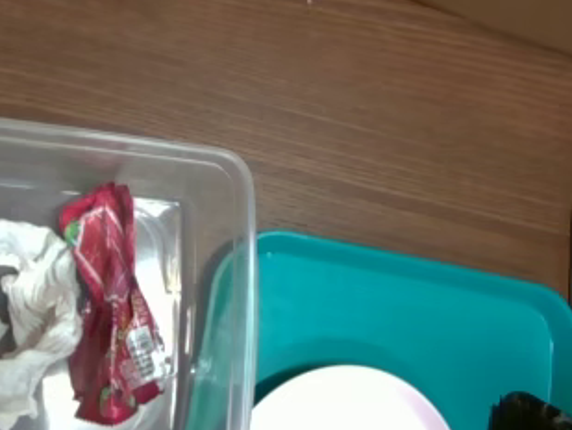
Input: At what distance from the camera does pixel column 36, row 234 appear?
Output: I'd estimate 0.339 metres.
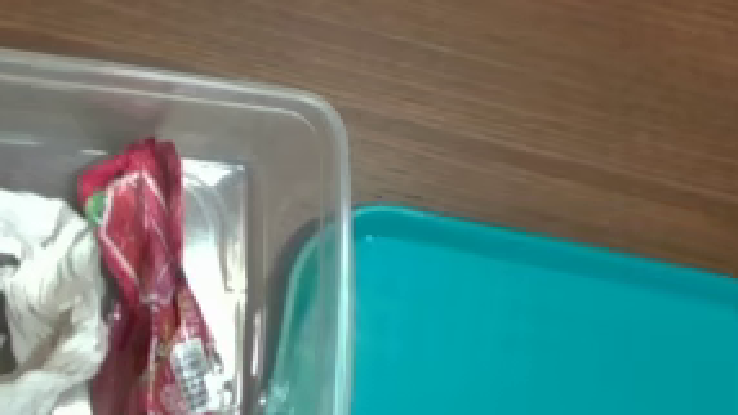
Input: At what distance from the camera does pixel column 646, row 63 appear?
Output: I'd estimate 0.506 metres.
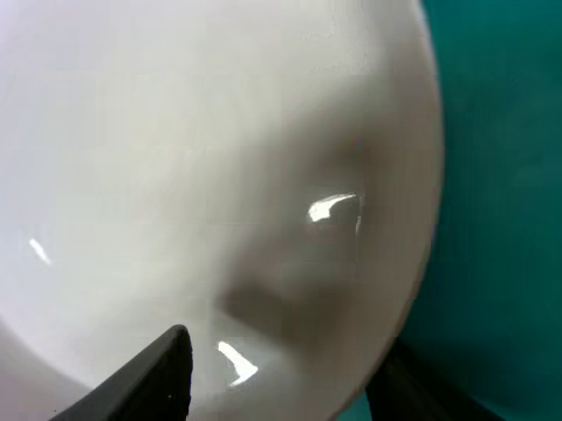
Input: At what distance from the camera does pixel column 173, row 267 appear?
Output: I'd estimate 0.117 metres.
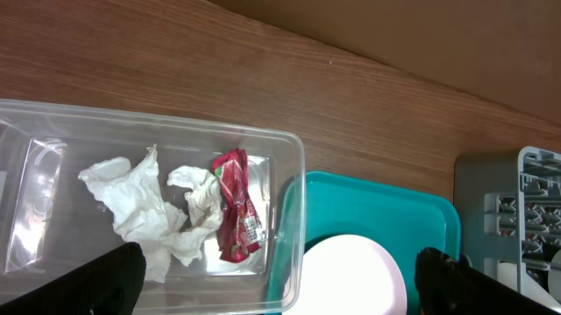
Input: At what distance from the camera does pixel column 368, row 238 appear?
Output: I'd estimate 0.434 metres.
